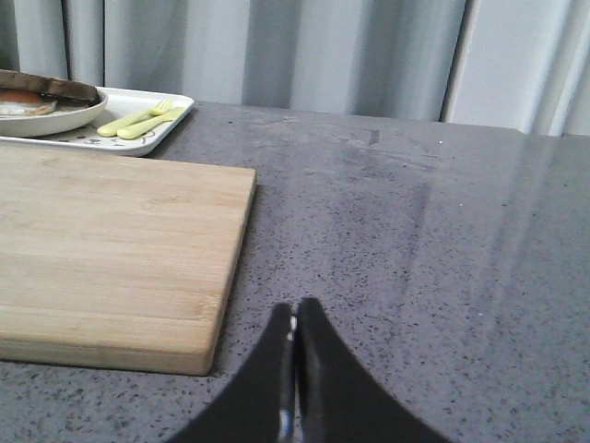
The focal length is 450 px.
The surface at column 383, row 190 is 0 centimeters above the work surface.
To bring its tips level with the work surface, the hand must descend 9 centimeters.
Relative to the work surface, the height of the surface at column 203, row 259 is 2 centimeters.
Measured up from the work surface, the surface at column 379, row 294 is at 0 centimeters.
